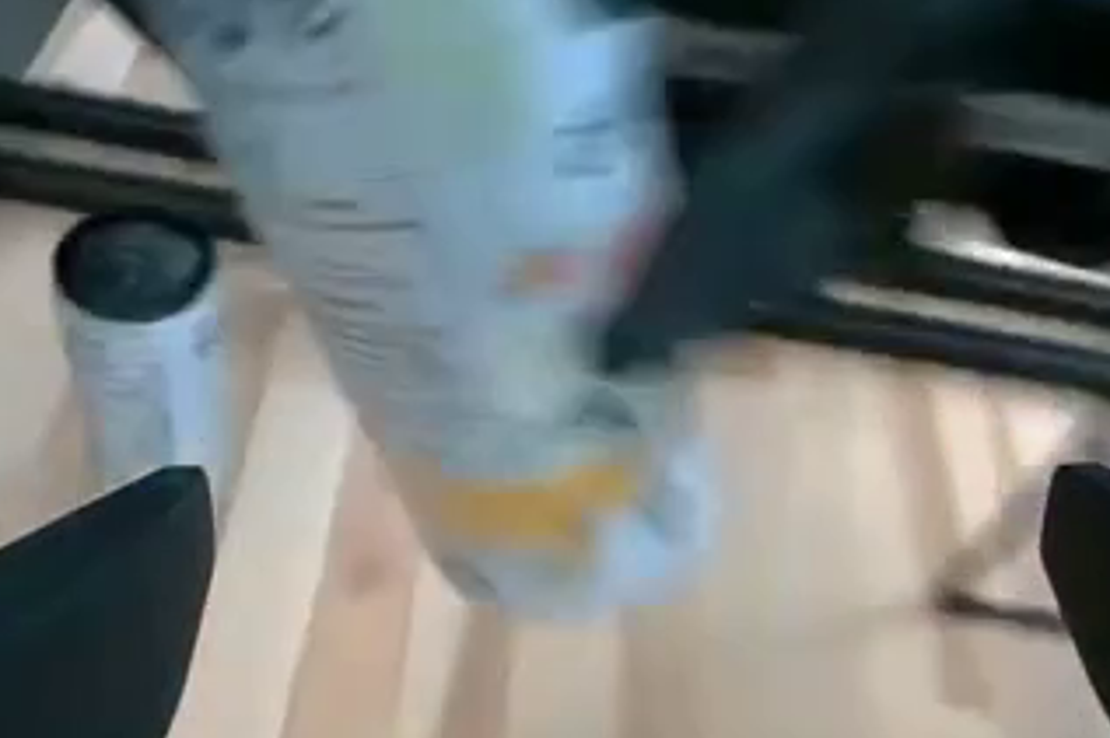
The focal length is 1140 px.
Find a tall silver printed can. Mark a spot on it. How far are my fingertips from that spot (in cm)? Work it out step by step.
Where the fingertips would meet: pixel (657, 527), depth ~ 10.9 cm
Tall silver printed can: pixel (138, 264), depth ~ 39.1 cm
Ahead = object depth - fingertip depth = 39.1 - 10.9 = 28.2 cm
Right of the fingertips ~ -15.1 cm
Down from the fingertips ~ -4.2 cm
Distance = sqrt(ahead**2 + right**2 + down**2) = sqrt(28.2**2 + (-15.1)**2 + (-4.2)**2) = 32.3 cm
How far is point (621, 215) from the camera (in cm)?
15.6
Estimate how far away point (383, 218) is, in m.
0.143
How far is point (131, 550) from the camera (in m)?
0.088
